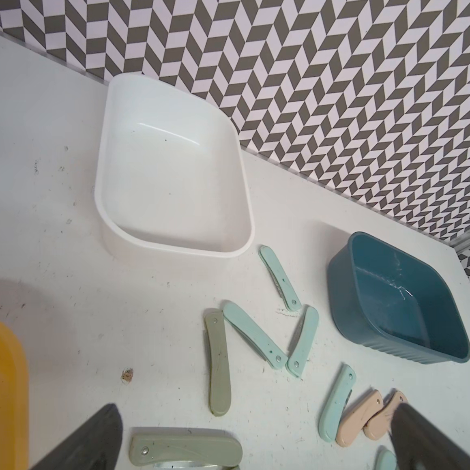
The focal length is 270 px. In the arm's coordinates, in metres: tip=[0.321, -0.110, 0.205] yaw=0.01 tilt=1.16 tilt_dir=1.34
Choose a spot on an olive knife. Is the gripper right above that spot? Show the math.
Olive knife: pixel (185, 449)
Going straight down, the gripper lands at: (138, 445)
Error right in the picture ≈ 0.040 m
Error up in the picture ≈ -0.001 m
Picture right, in the arm's axes = (cos(yaw), sin(yaw)) = (cos(0.01), sin(0.01)) = (1.000, 0.010)
Picture up, in the arm's axes = (-sin(yaw), cos(yaw)) = (-0.010, 1.000)
Move = error right × picture right + error up × picture up = 0.040 × (1.000, 0.010) + (-0.001) × (-0.010, 1.000) = (0.040, -0.001) m
New position = tip + move = (0.321, -0.110) + (0.040, -0.001) = (0.361, -0.111) m
Length of the move = √(0.040² + (-0.001)²) = 0.040 m
Lined up (within 0.02 m)? 0.040 ≥ 0.02, so no
